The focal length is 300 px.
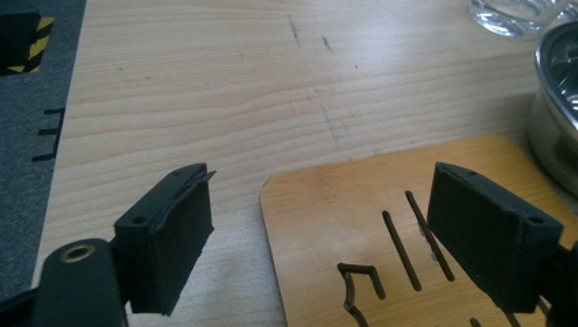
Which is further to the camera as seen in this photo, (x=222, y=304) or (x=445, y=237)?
(x=222, y=304)

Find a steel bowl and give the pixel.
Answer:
(555, 136)

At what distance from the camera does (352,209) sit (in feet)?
0.454

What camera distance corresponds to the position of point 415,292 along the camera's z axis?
0.394 feet

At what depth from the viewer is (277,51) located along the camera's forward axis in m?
0.208

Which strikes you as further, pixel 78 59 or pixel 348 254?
pixel 78 59

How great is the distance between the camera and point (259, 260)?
0.132m

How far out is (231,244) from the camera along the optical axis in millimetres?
135

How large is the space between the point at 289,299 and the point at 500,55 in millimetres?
239

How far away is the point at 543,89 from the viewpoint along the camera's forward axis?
139 mm

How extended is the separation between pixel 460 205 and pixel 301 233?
67 millimetres

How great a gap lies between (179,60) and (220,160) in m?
0.086

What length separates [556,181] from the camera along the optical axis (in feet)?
0.526

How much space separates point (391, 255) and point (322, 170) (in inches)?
1.96

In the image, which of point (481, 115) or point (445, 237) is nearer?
point (445, 237)

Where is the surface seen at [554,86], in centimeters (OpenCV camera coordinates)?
(12.3, -3.6, 13.6)

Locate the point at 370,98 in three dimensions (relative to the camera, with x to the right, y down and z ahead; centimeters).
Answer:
(5.2, -4.2, 18.9)

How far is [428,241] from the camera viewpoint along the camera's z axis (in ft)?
0.434
